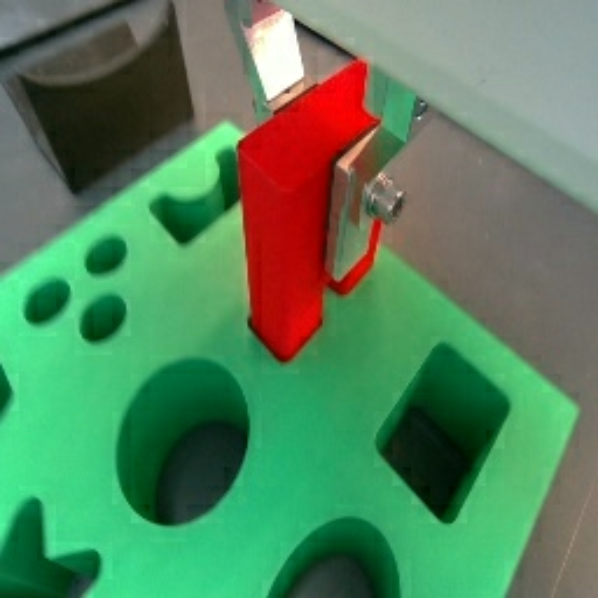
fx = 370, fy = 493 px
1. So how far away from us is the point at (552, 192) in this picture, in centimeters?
around 28.0 centimeters
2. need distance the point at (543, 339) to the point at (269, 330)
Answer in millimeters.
around 174 millimeters
